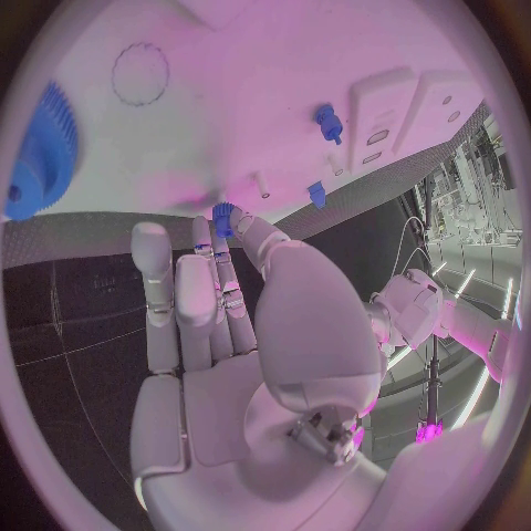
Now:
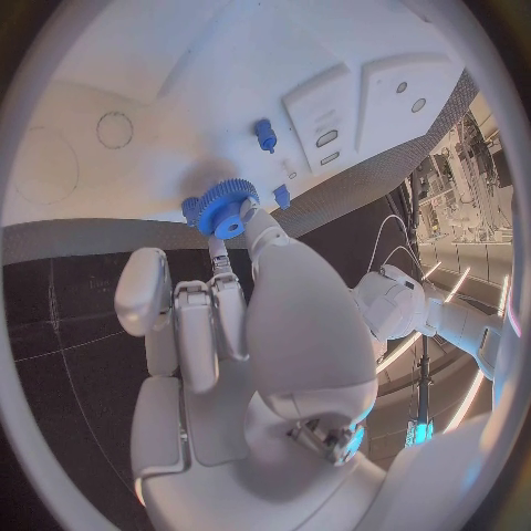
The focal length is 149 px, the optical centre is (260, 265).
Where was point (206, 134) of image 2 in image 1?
[261, 108]
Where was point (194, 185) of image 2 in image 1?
[229, 174]
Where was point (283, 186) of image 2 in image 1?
[319, 183]
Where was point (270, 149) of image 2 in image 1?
[336, 139]
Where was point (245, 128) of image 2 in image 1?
[304, 112]
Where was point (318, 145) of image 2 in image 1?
[368, 142]
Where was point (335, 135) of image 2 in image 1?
[385, 135]
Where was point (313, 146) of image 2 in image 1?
[364, 143]
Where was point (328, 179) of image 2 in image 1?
[359, 178]
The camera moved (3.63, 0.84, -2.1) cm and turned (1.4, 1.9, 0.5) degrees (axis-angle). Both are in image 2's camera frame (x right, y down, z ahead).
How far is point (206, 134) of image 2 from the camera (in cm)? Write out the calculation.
Match in image 1: (261, 108)
Lens distortion: too large to triangulate
Estimated depth ≈ 8.6 cm
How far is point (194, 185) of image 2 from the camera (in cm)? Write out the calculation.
Match in image 1: (229, 174)
Lens distortion: too large to triangulate
Estimated depth ≈ 12.9 cm
